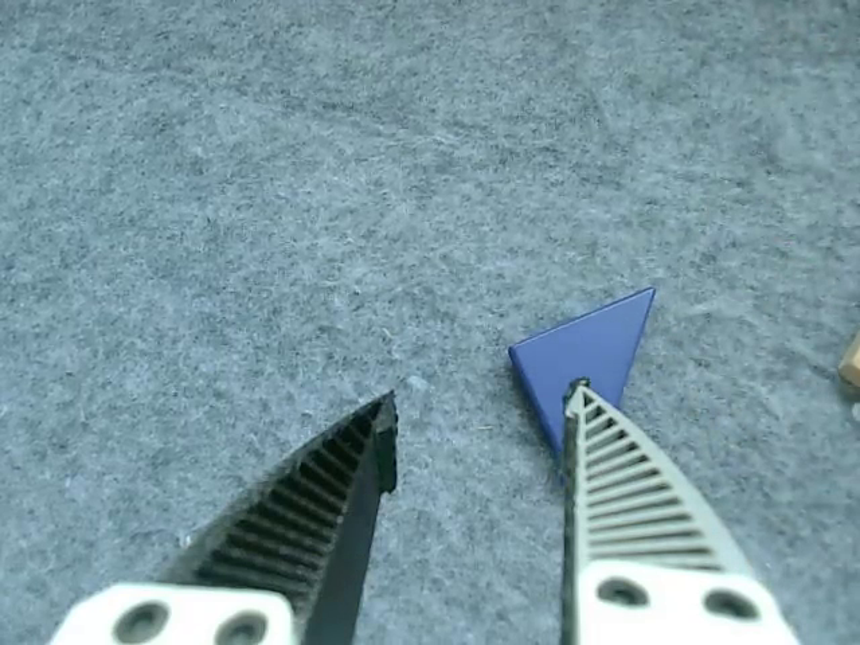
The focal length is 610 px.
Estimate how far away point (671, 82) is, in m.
0.21
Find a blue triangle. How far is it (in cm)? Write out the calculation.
Position in the image: (595, 346)
Opposite edges: (579, 317), (619, 404)
Size in the image = √((619 − 579)² + (404 − 317)²) = 96 px
Real size ≈ 2.7 cm
Depth = focal length × real size / size in the image = 610 × 2.7 / 96 = 17.2 cm
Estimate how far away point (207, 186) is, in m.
0.21
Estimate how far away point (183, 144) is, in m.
0.22
